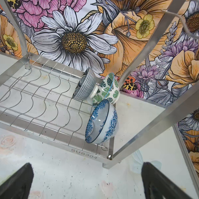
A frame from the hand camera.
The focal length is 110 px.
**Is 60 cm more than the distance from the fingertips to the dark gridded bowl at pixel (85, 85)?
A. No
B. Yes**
B

